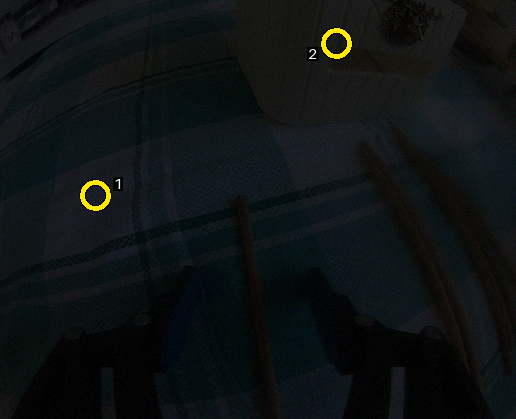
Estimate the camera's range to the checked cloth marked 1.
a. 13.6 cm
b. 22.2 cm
a. 13.6 cm
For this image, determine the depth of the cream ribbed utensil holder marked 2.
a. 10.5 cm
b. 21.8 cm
a. 10.5 cm
